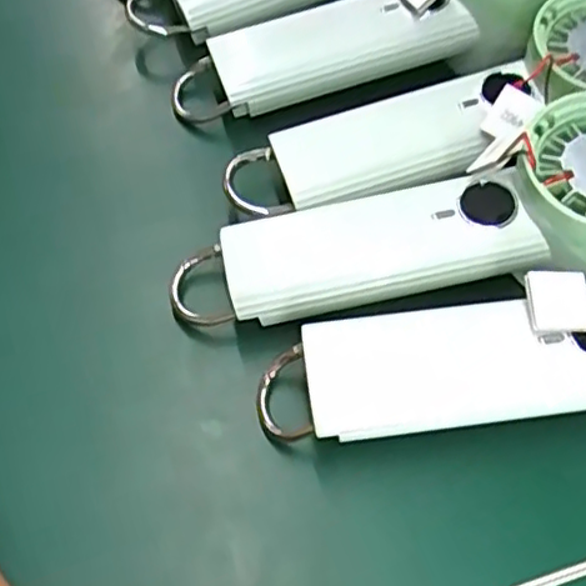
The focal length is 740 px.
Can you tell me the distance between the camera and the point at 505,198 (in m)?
0.267

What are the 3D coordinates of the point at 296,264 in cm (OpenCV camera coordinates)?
(0.1, -1.0, 26.4)

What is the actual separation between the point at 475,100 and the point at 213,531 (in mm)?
193

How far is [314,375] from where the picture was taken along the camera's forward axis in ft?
0.792

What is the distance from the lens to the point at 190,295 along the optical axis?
0.960ft

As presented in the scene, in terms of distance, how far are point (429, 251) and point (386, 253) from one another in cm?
1.5

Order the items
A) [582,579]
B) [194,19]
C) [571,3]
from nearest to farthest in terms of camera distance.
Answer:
[582,579] < [571,3] < [194,19]

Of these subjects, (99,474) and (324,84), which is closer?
(99,474)

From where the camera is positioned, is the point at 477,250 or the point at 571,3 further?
the point at 571,3

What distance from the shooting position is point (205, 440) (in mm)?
263

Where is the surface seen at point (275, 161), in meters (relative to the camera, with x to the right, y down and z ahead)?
(-0.007, -0.055, 0.308)

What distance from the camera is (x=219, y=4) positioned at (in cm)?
33.8

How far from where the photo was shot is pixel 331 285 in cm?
26.1

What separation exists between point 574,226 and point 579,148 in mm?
32

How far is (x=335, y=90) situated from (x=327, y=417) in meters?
0.155

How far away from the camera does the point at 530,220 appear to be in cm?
26.0

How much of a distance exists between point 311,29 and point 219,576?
22.4 centimetres

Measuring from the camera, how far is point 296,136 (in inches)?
11.89

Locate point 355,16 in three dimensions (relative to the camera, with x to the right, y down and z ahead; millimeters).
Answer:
(27, -121, 318)

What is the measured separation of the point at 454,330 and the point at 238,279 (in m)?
0.092

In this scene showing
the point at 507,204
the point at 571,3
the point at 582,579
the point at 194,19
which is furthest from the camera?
the point at 194,19

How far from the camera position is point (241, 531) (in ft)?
0.801

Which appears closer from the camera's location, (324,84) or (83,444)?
(83,444)
